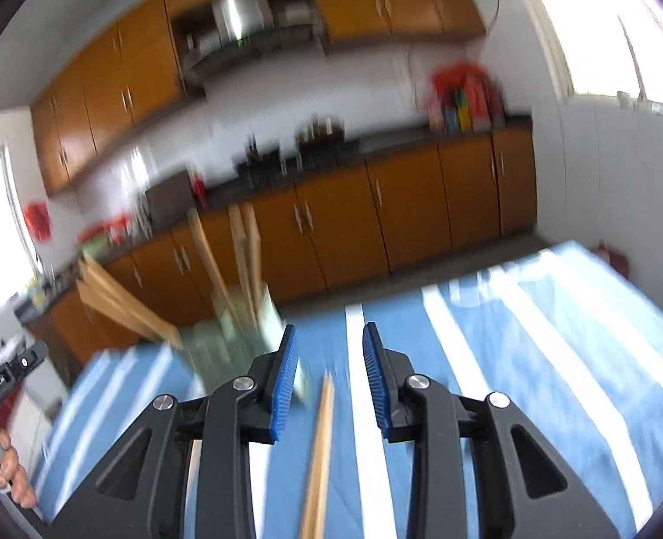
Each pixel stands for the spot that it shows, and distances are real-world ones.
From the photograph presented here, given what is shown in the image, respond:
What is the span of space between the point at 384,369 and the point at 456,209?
1.582 m

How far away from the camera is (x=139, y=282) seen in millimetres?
1490

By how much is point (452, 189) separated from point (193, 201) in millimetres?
1765

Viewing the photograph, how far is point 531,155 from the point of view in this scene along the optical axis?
4.232 feet

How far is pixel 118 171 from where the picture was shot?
1.663 m

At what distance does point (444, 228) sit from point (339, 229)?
24.84 inches

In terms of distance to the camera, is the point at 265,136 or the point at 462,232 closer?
the point at 462,232

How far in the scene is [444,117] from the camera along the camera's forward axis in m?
1.587

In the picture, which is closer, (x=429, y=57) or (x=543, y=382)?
(x=543, y=382)

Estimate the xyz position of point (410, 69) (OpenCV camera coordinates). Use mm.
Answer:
(581, -1470, 1527)

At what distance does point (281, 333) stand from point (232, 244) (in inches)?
49.29

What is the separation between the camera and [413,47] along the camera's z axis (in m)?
1.441

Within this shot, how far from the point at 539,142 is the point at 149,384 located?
2127 millimetres

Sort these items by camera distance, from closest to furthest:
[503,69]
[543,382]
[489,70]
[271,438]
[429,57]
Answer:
[271,438], [543,382], [503,69], [489,70], [429,57]

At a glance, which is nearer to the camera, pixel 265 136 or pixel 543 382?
pixel 543 382

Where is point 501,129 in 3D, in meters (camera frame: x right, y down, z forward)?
(1.024, -0.840, 1.233)

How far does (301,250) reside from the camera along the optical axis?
1495 mm

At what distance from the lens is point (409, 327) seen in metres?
0.400

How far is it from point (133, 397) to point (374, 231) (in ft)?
4.403

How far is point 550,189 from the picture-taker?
126.3cm

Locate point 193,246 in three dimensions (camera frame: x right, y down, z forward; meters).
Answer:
(-0.795, -0.127, 1.420)

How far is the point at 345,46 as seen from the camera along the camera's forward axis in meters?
1.276

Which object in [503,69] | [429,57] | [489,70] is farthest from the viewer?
[429,57]
